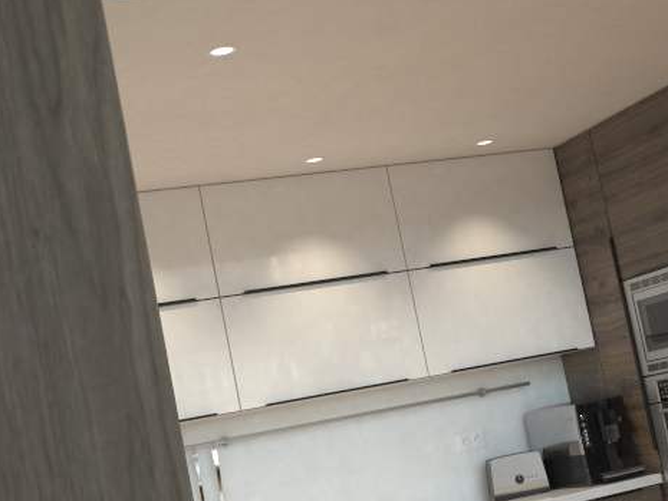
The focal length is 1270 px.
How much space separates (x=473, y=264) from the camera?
5669 mm

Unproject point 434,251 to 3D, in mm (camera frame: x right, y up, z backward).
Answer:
(444, -7, -5611)

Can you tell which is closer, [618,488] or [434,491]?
[618,488]

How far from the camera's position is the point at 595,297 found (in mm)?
5773

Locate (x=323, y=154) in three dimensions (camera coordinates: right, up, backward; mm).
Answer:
(-40, 387, -5169)

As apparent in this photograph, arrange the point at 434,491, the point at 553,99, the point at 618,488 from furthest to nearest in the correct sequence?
the point at 434,491, the point at 618,488, the point at 553,99

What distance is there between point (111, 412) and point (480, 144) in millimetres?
5080

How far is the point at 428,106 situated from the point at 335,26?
117 cm

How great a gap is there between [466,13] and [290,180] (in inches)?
72.3

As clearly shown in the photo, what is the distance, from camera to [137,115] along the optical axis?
411cm

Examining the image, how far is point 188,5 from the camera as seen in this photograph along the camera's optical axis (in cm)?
324

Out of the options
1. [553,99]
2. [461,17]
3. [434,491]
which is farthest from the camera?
[434,491]

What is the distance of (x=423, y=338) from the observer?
18.1 feet

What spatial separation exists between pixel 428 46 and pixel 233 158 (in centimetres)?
121

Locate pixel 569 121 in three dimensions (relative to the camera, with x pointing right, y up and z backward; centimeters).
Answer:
(101, 55, -545)

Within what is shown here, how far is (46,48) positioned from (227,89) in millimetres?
3472

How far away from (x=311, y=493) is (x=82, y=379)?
5.05 metres

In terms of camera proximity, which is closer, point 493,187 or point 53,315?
point 53,315

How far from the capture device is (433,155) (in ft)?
18.4

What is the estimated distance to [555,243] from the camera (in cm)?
584

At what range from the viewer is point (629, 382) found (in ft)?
18.4

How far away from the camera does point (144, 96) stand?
3930 mm

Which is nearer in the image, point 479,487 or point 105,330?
point 105,330
